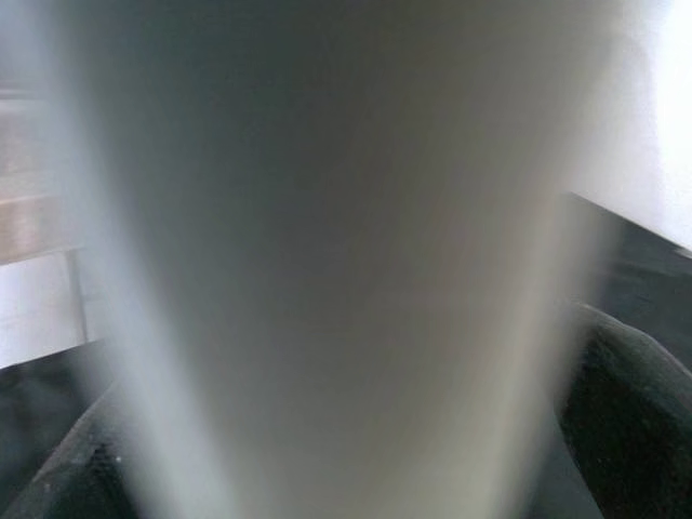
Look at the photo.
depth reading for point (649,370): 6 centimeters.
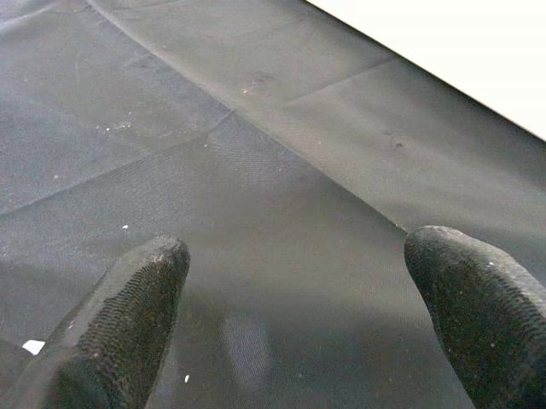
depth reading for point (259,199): 16 centimeters.
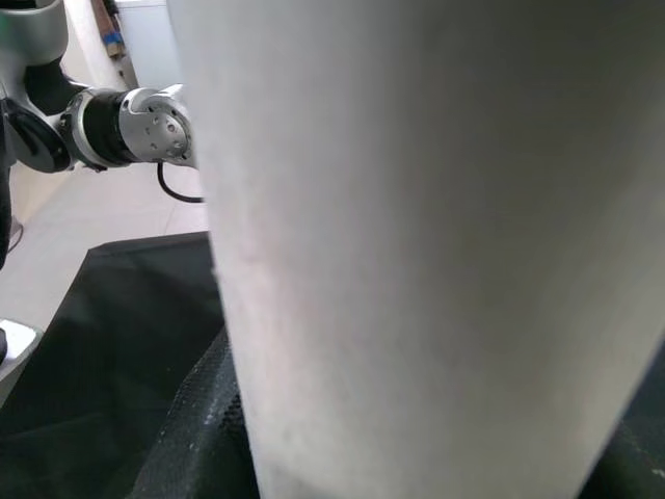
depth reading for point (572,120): 4 centimeters.
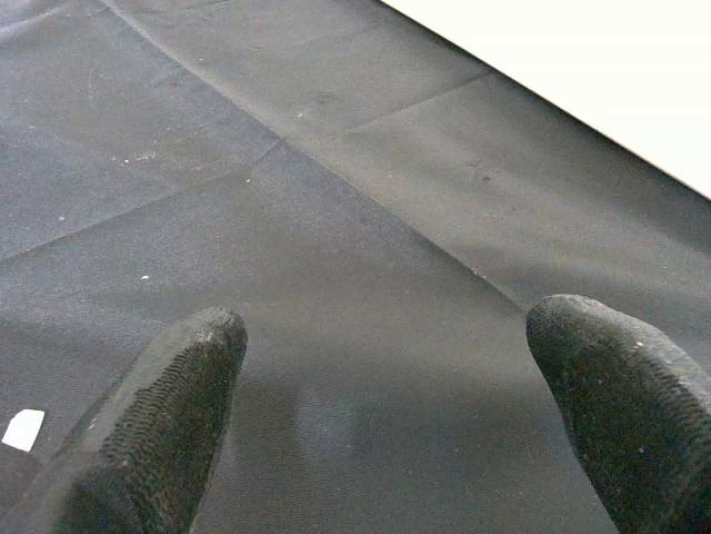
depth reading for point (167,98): 24 centimeters.
